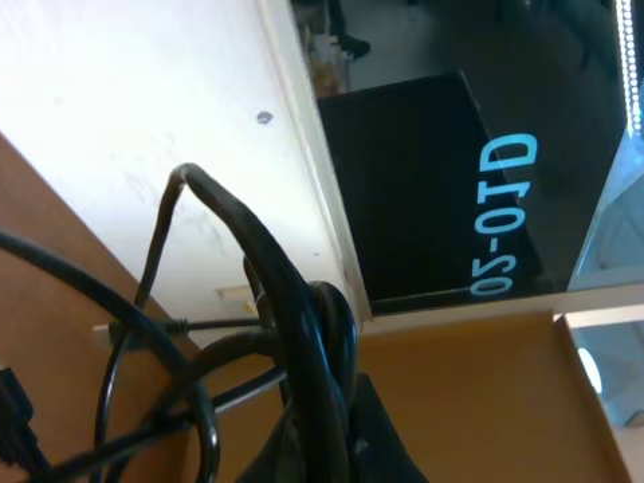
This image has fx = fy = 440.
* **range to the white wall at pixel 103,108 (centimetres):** 53.8
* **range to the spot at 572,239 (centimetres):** 79.0
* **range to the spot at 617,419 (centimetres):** 164.9
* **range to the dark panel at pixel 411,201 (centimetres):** 73.1
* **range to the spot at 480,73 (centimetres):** 55.0
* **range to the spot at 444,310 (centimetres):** 96.3
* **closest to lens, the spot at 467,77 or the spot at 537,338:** spot at 467,77
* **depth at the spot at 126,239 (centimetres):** 71.9
